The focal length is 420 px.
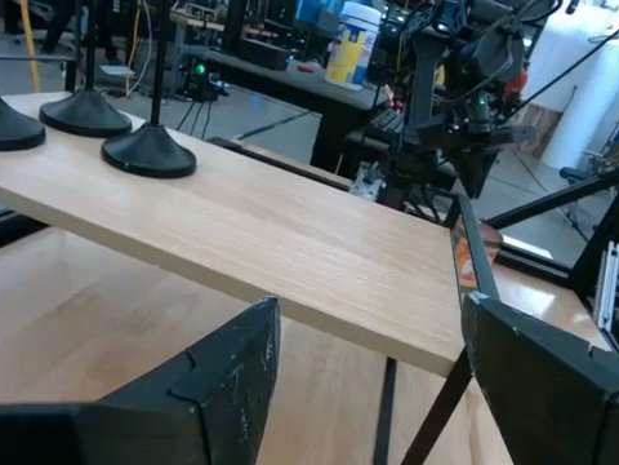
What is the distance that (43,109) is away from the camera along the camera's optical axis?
1.108 feet

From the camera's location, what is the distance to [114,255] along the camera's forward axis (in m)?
0.459

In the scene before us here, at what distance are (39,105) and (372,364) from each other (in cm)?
38.2

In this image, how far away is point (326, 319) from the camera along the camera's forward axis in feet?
0.707

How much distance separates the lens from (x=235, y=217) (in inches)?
11.04

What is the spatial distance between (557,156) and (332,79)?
3567 millimetres

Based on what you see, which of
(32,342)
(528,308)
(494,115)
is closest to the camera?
(32,342)

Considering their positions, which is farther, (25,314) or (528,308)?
(528,308)

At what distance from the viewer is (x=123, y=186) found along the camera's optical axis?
0.911 ft

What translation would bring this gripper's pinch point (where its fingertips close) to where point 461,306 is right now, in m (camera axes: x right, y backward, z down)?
(0.078, -0.143, 0.025)

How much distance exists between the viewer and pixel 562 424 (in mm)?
65

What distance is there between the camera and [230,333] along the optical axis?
8.3cm

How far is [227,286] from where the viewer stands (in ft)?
0.729

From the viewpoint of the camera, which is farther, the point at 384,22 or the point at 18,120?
the point at 384,22

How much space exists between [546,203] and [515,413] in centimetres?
71.5

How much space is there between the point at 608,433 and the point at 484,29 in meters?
0.592

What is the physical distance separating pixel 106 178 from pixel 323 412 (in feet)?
0.790

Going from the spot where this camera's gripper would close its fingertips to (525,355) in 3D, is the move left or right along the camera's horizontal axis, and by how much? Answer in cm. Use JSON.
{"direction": "right", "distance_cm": 2.5}

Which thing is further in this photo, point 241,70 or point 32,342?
point 241,70

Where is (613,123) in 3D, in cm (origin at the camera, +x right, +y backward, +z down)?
(276.2, -364.0, -99.2)

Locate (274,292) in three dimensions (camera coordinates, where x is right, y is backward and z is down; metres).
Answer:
(-0.018, -0.217, 0.031)

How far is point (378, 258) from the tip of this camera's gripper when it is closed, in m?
0.177

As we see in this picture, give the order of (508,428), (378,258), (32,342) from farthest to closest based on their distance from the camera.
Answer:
(32,342) > (378,258) > (508,428)

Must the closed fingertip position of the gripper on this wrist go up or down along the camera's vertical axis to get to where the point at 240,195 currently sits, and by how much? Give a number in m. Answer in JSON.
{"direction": "up", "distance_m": 0.048}

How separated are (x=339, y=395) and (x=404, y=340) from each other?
0.578ft

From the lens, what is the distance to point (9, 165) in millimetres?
262

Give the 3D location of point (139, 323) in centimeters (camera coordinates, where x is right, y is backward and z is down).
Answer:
(-15.1, -37.8, 8.1)
